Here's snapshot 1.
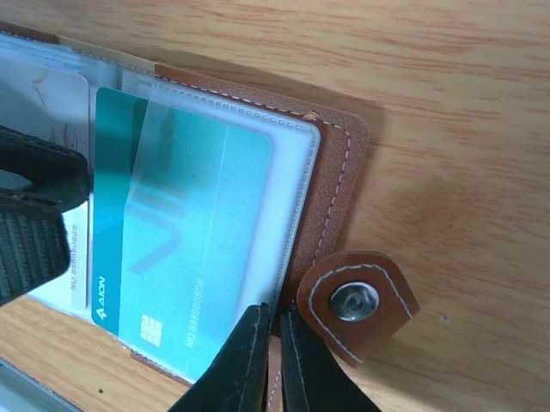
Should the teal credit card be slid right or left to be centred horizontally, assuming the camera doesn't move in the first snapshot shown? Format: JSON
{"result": "right"}
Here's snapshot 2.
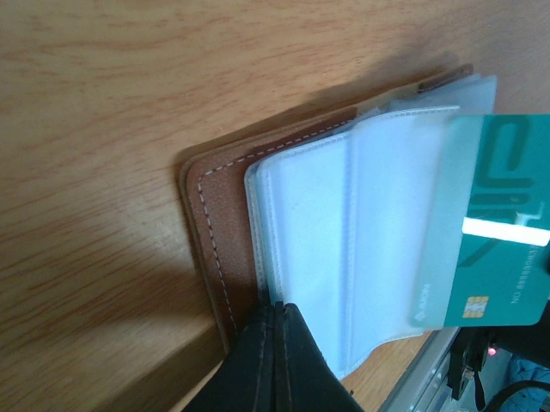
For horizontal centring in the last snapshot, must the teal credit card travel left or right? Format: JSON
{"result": "left"}
